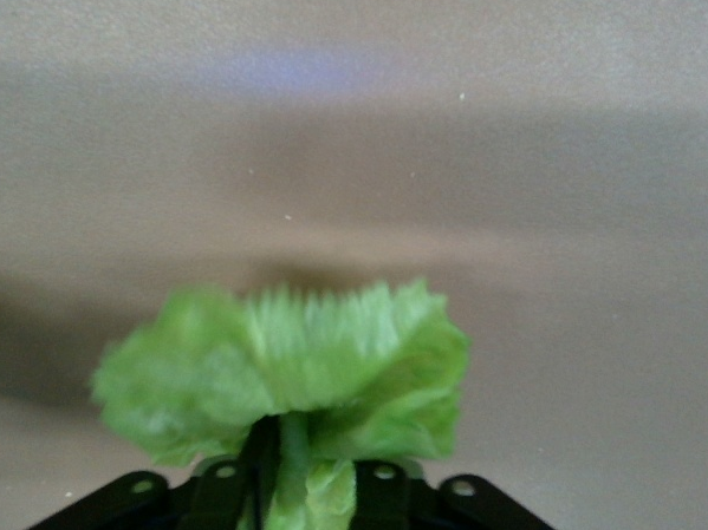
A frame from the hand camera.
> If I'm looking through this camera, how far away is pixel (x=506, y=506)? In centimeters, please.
10.2cm
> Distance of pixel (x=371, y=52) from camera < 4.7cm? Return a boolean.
False
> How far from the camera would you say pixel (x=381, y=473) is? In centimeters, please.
11.6cm
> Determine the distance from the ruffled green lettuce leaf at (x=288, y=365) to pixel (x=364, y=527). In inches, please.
1.8in
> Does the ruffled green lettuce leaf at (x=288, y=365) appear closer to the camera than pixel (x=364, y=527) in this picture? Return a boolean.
False
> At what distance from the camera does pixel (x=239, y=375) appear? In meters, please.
0.123m
